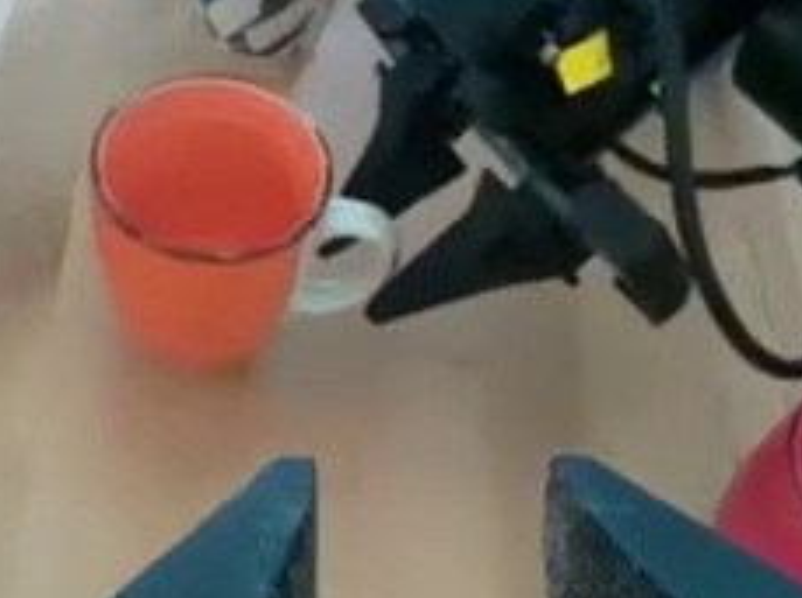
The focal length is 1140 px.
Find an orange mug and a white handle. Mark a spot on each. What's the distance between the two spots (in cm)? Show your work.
Orange mug: at (215, 166), depth ≈ 45.3 cm
White handle: at (330, 292), depth ≈ 47.5 cm
Offset in the image plane ≈ 6.8 cm
Depth offset = 47.5 - 45.3 = 2.2 cm
Straight-line distance = √(offset in the image plane² + depth offset²) = √(6.8² + 2.2²) = 7.1 cm
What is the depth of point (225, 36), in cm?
57.3
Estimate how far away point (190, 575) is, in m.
0.08
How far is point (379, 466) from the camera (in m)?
0.47
